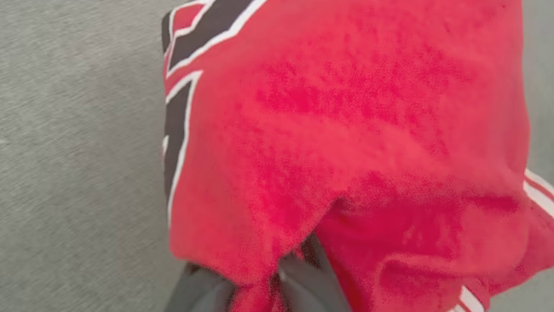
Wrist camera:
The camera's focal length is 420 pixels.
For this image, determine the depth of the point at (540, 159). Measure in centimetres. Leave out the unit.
33

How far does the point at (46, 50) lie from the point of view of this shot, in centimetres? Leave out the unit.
22

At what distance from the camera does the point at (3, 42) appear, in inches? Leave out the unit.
8

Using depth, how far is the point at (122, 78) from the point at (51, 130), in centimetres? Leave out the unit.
5

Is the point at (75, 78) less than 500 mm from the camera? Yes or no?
yes

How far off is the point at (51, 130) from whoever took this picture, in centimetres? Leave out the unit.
21

